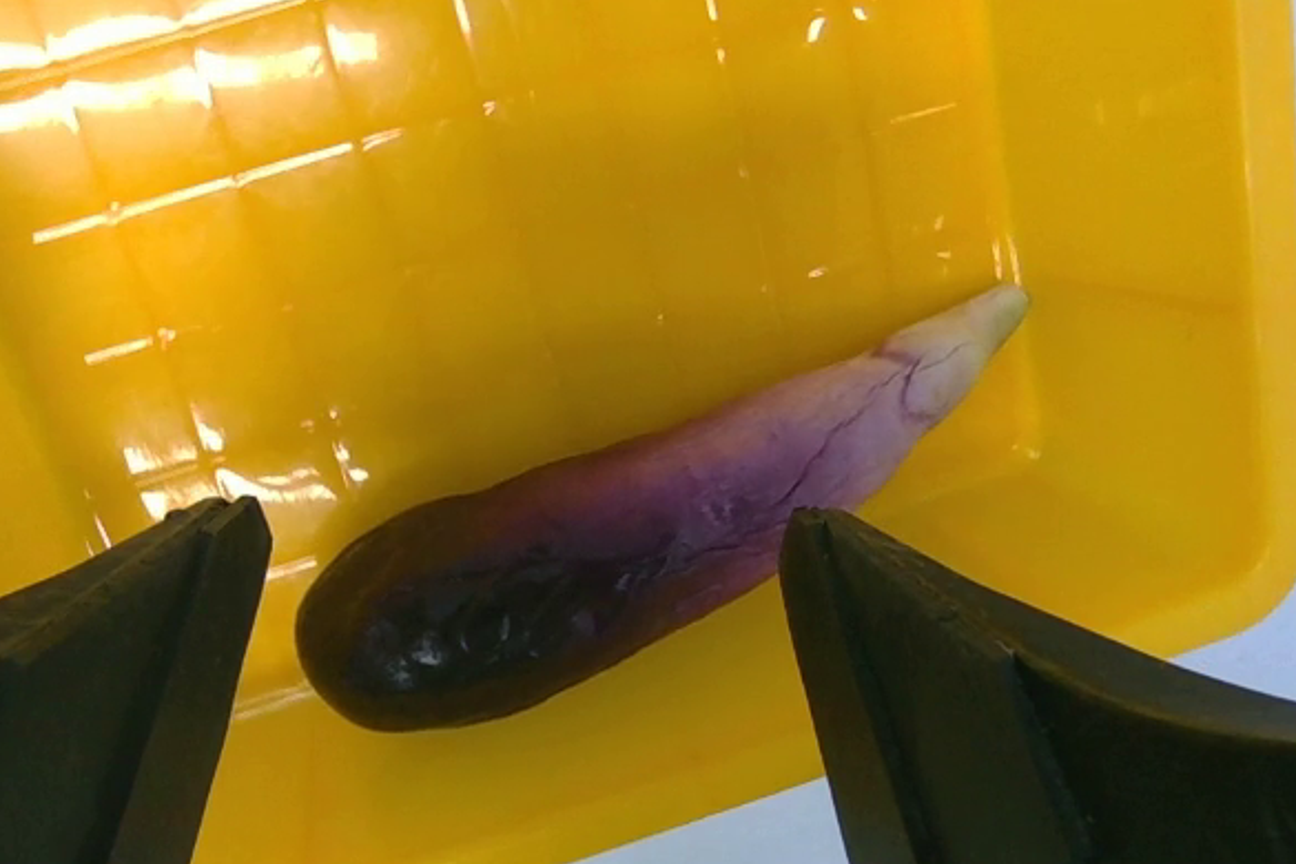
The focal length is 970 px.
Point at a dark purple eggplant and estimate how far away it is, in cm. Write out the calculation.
Location: (521, 579)
Edges: (304, 670), (917, 438)
Span in pixels = √((917 − 304)² + (670 − 438)²) = 655 px
Real span ≈ 13.2 cm
Distance = focal length × real span ÷ span in pixels = 970 × 13.2 ÷ 655 = 19.5 cm
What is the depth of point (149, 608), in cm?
10.8
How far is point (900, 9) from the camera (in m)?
0.203
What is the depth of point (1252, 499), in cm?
18.2
